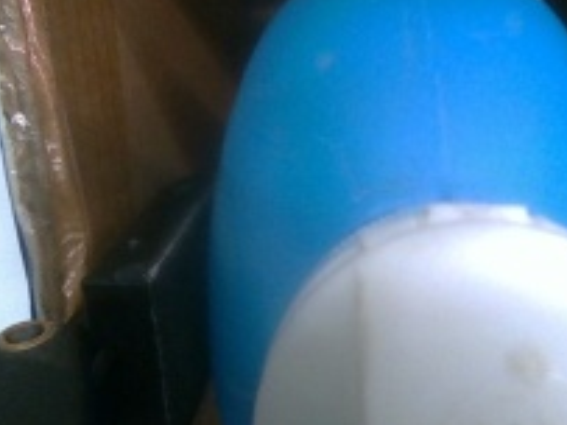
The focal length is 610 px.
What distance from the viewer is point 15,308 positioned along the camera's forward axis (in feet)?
0.792

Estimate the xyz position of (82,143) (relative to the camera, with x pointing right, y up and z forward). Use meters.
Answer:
(-0.023, 0.008, 0.073)

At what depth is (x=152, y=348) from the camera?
7.0cm

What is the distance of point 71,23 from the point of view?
0.268 ft

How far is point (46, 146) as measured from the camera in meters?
0.072

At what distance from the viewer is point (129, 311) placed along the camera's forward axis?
0.069m

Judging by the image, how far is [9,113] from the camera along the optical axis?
0.072 meters

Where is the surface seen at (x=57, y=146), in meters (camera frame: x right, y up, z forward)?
(-0.025, 0.007, 0.070)

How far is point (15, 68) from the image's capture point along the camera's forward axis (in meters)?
0.071

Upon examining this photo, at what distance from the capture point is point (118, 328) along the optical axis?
0.070 metres
